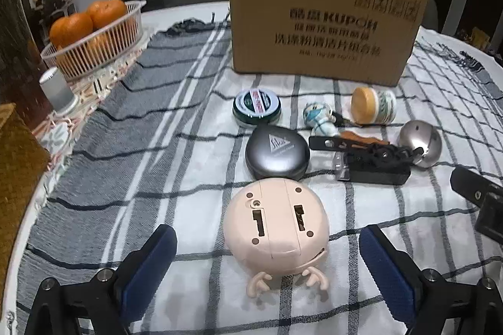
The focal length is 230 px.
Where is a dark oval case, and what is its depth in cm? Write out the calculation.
Location: (276, 151)
Opposite edges: (245, 151), (310, 152)
Span in pixels = sqrt((310 - 245)**2 + (152 - 151)**2) = 65 px
Physical span ~ 5.2 cm
Distance = focal length * physical span / span in pixels = 230 * 5.2 / 65 = 18.4 cm
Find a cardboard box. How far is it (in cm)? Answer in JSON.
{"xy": [323, 22], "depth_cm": 22.1}
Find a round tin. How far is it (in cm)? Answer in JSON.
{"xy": [256, 103], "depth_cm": 22.8}
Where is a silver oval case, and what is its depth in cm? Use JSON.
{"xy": [421, 142], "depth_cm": 19.3}
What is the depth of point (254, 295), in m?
0.12
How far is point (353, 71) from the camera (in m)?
0.27
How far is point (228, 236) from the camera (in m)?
0.14
